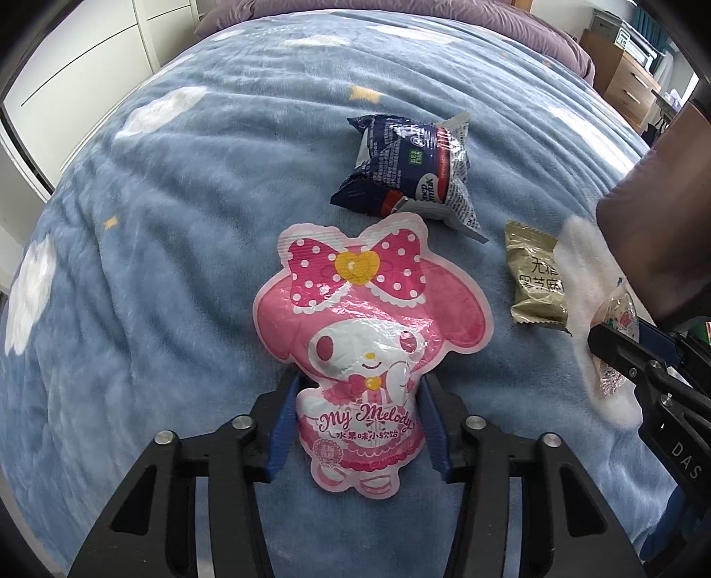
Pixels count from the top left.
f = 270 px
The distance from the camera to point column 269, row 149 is 153 mm.
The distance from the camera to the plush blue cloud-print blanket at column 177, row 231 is 130 mm.
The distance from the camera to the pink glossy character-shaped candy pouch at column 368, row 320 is 102 mm.
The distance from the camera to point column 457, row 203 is 117 mm.
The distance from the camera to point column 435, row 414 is 82 mm.
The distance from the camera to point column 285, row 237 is 116 mm.
